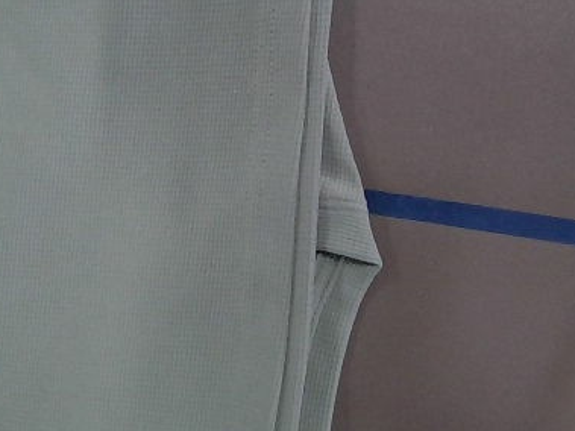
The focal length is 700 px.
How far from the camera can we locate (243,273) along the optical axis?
0.289 m

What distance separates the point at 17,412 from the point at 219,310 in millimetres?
103

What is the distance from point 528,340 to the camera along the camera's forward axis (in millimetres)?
279

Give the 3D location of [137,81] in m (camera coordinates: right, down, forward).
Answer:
(-0.063, -0.057, 0.296)

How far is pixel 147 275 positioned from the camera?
0.971 ft

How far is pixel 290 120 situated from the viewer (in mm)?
285

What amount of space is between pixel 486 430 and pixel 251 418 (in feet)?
0.313

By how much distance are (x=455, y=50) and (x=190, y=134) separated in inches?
4.46

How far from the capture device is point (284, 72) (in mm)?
284

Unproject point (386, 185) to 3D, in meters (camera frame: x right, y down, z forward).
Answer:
(0.040, -0.012, 0.284)

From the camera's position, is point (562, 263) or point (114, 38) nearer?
point (562, 263)

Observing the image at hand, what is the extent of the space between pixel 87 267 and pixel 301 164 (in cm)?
10.2

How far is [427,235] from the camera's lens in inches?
11.13

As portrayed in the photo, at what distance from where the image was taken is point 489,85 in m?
0.277

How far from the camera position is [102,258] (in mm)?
300

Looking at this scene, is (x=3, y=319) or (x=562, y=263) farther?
(x=3, y=319)

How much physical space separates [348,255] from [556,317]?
8.5 cm

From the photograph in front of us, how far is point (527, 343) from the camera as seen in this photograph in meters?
0.279

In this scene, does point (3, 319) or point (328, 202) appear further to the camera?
point (3, 319)

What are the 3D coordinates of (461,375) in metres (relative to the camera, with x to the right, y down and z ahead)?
(0.070, 0.064, 0.283)

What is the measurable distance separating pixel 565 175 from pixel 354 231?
3.37 inches
